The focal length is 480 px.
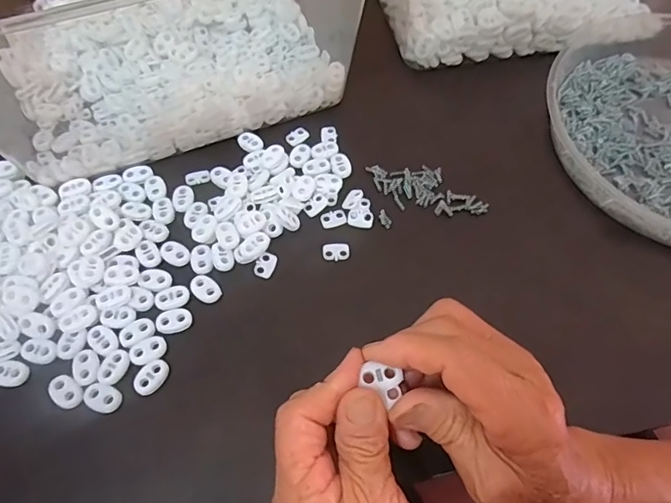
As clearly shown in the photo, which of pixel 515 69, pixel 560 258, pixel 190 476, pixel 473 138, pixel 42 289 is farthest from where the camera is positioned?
pixel 515 69

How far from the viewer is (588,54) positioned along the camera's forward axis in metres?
0.440

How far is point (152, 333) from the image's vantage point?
30.8 cm

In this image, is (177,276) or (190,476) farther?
(177,276)

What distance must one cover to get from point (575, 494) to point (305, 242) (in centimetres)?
21.8

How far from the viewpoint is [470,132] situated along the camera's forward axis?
39.3 centimetres

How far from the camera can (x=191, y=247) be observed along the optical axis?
0.339 meters

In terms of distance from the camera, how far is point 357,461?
0.689ft

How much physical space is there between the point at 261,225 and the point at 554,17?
314 mm

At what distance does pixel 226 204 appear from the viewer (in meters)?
0.349

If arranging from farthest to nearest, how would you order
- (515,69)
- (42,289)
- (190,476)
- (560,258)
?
(515,69) → (560,258) → (42,289) → (190,476)

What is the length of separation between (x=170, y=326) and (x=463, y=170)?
0.245 m

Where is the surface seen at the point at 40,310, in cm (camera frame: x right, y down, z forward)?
(-19.0, 3.8, 30.9)

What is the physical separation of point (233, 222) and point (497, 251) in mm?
192

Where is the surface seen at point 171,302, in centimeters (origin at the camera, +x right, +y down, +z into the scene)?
(-10.9, 3.4, 31.9)

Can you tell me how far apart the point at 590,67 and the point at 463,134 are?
143 mm

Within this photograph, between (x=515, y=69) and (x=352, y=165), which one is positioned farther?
(x=515, y=69)

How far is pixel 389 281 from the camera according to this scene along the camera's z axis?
0.340 m

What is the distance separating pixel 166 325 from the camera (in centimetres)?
31.1

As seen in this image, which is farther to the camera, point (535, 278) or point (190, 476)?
point (535, 278)

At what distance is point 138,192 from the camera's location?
36.2cm

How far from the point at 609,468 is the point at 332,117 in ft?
1.025

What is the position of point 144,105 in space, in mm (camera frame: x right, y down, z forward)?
(-158, -121, 396)
